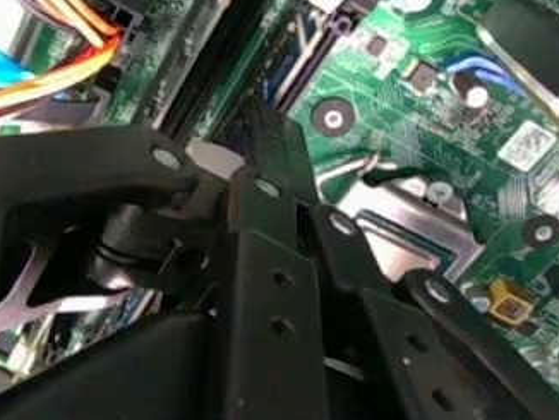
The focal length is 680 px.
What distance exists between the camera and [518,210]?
0.680ft

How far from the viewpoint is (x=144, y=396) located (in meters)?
0.07

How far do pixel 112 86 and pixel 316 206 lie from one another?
2.52 inches

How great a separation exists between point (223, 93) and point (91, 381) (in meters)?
0.12

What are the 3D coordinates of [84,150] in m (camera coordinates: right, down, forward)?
(-0.031, -0.010, 0.106)

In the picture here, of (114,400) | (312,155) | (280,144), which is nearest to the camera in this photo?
(114,400)

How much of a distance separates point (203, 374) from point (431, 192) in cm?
13.0

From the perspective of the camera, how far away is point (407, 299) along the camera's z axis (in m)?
0.12

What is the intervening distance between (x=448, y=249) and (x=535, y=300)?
1.63 inches

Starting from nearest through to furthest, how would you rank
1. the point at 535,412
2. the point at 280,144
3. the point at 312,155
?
1. the point at 535,412
2. the point at 280,144
3. the point at 312,155

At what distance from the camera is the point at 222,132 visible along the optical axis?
18.3cm

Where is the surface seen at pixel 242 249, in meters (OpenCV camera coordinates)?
(-0.005, 0.006, 0.098)

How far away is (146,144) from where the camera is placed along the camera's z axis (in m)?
0.12

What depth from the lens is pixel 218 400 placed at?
2.85 inches

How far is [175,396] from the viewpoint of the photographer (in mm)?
77

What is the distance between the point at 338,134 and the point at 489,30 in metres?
0.06

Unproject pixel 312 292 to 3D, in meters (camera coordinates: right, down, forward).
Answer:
(0.005, 0.012, 0.098)

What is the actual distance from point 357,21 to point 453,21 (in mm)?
30

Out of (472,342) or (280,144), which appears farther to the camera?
(280,144)

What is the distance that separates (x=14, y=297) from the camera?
0.10 meters

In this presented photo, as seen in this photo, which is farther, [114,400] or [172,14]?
[172,14]

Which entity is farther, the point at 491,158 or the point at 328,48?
the point at 491,158

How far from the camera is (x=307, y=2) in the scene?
0.16m
